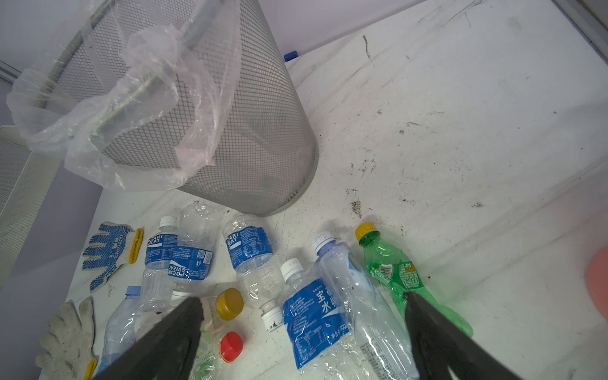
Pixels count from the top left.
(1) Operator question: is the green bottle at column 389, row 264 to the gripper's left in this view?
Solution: no
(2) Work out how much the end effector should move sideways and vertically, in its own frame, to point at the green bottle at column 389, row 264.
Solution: right: 108 mm; down: 106 mm
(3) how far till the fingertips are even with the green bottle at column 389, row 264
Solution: around 123 mm
